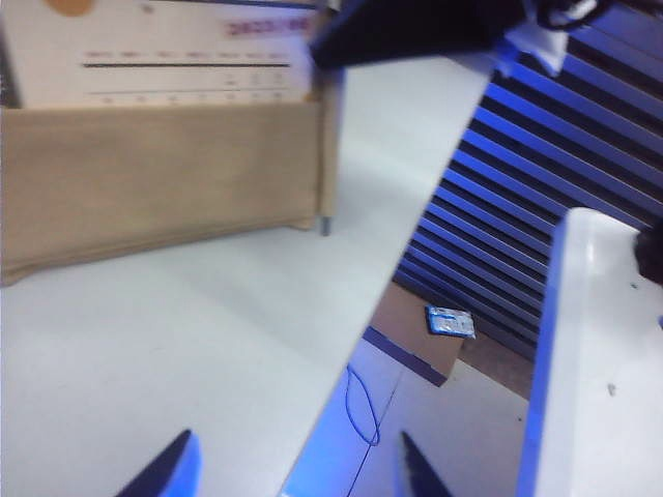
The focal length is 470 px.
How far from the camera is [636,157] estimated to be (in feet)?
2.625

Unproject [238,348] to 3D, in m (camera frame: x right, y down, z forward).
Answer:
(-0.052, 0.050, 0.240)

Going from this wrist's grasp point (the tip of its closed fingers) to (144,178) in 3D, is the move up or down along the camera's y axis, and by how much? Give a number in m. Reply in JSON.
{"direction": "up", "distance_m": 0.073}

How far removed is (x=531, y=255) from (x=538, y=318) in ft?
0.622

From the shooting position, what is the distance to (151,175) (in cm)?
23.6

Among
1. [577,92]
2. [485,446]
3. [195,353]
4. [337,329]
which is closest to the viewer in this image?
[195,353]

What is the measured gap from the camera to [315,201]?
0.295m

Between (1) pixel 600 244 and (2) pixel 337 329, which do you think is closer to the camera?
(2) pixel 337 329

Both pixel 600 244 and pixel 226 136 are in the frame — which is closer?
pixel 226 136

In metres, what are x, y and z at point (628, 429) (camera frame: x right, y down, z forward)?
(0.165, 0.103, 0.270)

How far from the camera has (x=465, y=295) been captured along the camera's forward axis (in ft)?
3.866

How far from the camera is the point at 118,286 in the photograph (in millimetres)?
243

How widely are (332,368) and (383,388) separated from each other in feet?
2.872

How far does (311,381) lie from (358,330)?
0.042 meters

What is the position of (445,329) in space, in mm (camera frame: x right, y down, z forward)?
(254, 193, 1132)

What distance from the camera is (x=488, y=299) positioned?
1.152 metres

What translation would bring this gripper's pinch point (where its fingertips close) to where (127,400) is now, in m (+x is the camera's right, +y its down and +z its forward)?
(-0.085, 0.029, 0.115)

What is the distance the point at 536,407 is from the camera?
28.2cm

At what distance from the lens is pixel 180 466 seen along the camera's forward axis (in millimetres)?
86

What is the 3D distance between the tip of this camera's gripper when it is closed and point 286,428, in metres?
0.135

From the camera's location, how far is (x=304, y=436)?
22.1cm

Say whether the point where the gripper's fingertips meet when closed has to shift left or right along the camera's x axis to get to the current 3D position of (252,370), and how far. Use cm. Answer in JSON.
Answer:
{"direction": "left", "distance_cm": 3.5}

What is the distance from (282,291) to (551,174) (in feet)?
2.528

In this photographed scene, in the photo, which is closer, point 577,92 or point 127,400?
point 127,400

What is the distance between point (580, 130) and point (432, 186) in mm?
585

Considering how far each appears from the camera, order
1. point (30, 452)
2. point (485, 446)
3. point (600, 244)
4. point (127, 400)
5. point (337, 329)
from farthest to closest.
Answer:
point (485, 446) → point (600, 244) → point (337, 329) → point (127, 400) → point (30, 452)

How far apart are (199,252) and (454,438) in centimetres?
94.1
